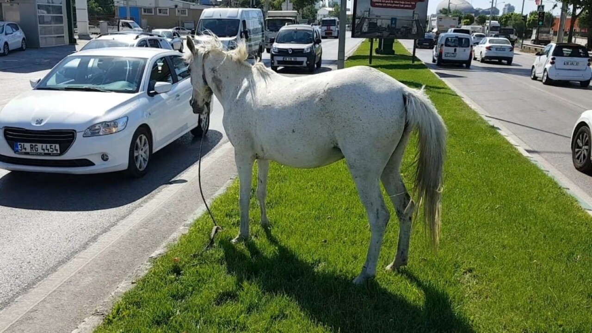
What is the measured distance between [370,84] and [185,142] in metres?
6.98

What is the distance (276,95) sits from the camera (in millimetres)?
4633

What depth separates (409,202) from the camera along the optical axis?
462 cm

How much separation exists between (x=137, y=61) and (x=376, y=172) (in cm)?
603

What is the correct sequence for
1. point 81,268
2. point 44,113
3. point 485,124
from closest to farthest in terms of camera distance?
point 81,268, point 44,113, point 485,124

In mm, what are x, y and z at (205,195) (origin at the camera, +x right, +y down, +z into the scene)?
(-1251, 401, 7105)

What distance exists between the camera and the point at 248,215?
17.0ft

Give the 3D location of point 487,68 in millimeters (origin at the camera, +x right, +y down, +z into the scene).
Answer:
(11946, -6125, 32250)

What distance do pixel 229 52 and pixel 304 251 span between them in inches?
83.7

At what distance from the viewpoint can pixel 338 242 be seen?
5117 mm

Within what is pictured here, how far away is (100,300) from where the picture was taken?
4234mm

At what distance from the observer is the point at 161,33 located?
105ft

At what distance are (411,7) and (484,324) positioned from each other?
25.0m

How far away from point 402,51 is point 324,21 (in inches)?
1280

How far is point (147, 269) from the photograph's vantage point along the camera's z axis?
183 inches

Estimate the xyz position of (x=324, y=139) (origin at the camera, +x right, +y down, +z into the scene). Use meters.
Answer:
(0.23, -0.23, 4.26)

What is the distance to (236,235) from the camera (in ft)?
17.5

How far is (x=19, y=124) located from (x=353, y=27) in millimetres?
21935

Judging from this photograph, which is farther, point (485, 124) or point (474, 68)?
point (474, 68)

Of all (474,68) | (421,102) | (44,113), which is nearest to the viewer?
(421,102)

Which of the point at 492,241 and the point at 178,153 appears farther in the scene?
the point at 178,153

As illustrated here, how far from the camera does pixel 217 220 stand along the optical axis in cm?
580
